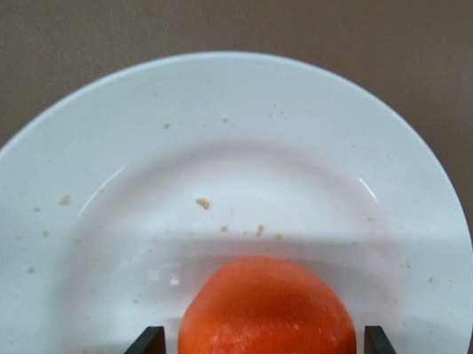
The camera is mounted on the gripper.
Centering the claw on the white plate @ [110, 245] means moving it 7 cm left and 4 cm up.
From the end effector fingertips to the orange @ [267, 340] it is 5 cm.
